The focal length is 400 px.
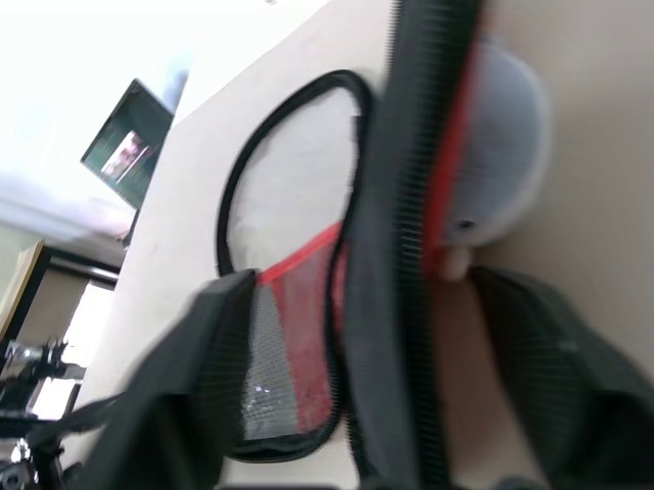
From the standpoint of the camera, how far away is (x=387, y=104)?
0.095 m

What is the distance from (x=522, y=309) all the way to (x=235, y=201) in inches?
11.16

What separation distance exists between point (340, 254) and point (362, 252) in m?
0.118

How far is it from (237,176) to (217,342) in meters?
0.290

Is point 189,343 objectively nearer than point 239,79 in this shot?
Yes

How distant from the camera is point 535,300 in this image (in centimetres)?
7.9

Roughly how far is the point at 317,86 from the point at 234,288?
24.1 cm

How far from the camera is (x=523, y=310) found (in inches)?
3.18

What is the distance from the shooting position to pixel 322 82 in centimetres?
29.1

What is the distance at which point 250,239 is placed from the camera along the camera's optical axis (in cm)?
29.7

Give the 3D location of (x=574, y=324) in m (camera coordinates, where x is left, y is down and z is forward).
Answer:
(-0.046, 0.014, 0.073)

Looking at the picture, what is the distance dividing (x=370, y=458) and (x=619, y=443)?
5.3 cm

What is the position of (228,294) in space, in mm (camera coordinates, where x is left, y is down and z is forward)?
(20, 10, 85)

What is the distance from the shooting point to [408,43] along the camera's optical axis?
8.5 centimetres

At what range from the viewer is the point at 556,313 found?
0.246 ft

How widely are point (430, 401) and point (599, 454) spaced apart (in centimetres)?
2.9

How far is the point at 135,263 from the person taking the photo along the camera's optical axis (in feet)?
1.610

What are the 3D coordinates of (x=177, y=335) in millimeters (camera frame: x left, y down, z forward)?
(26, 17, 73)

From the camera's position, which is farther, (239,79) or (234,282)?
(239,79)

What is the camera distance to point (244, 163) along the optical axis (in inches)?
13.67
